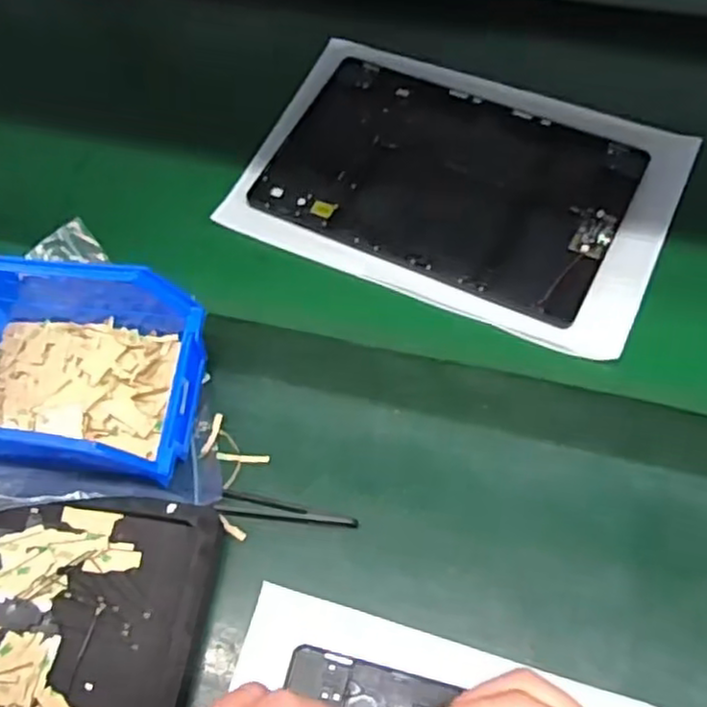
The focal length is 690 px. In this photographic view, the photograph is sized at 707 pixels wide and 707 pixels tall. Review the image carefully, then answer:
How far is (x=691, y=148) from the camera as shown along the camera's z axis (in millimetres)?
524

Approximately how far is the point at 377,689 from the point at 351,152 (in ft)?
1.21

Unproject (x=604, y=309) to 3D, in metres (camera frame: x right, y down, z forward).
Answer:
(0.156, -0.024, 0.454)

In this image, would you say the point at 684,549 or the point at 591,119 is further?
the point at 591,119

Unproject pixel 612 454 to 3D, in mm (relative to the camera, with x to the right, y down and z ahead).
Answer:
(147, 60, 401)

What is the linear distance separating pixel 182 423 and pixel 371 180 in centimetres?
23.4

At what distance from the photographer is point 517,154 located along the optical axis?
0.53 metres

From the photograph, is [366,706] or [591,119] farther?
[591,119]

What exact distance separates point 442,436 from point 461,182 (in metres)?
0.20

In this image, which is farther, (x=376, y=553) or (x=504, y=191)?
(x=504, y=191)

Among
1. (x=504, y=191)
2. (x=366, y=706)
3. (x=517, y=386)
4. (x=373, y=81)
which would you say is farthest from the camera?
(x=373, y=81)

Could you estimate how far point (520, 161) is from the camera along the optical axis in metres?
0.52

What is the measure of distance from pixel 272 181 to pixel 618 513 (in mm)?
322

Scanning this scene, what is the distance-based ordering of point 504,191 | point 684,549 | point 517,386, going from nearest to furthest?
point 684,549 < point 517,386 < point 504,191

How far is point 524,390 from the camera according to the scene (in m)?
0.42

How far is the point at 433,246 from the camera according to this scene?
1.592 ft

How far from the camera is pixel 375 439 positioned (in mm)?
411

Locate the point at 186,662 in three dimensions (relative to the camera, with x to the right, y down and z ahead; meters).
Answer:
(-0.083, 0.155, 0.322)

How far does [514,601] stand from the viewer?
1.166 feet

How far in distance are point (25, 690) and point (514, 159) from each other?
46.1 cm

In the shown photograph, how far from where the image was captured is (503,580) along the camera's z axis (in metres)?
0.36

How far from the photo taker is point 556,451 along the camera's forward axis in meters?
0.40

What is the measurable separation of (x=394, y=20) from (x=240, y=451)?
0.99 meters
